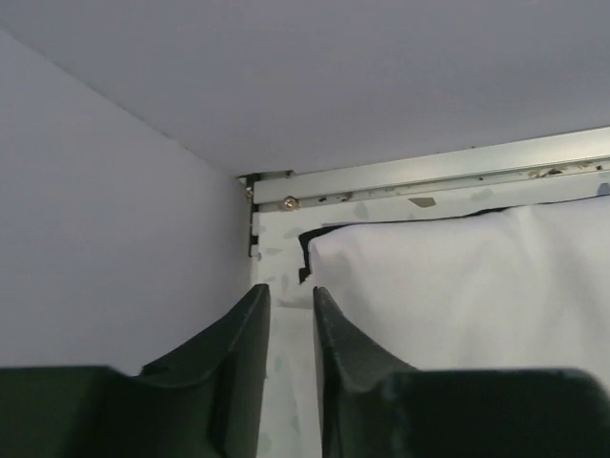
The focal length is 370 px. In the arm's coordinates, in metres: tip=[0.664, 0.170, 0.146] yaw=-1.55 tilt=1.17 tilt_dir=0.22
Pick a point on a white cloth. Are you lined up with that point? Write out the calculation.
White cloth: at (507, 288)
Going straight down, the gripper lands at: (351, 309)
Error right in the picture ≈ 0.083 m
Error up in the picture ≈ 0.007 m
Picture right, in the arm's axes = (cos(yaw), sin(yaw)) = (cos(-1.55), sin(-1.55)) = (0.021, -1.000)
Picture up, in the arm's axes = (-sin(yaw), cos(yaw)) = (1.000, 0.021)
Move = error right × picture right + error up × picture up = 0.083 × (0.021, -1.000) + 0.007 × (1.000, 0.021) = (0.009, -0.083) m
Goal = tip + move = (0.664, 0.170) + (0.009, -0.083) = (0.673, 0.087) m
Length of the move = √(0.009² + (-0.083)²) = 0.083 m
Lined up (within 0.02 m)? 0.083 ≥ 0.02, so no
